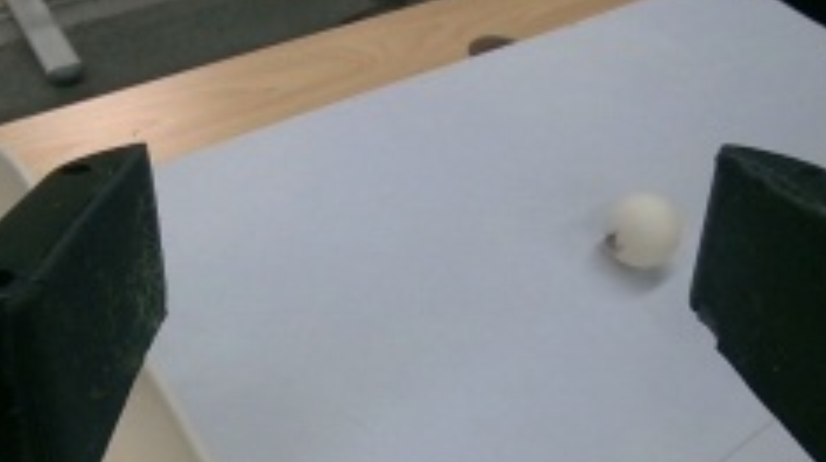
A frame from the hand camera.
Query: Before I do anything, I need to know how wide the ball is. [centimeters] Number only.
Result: 4
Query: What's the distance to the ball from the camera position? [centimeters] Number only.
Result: 39
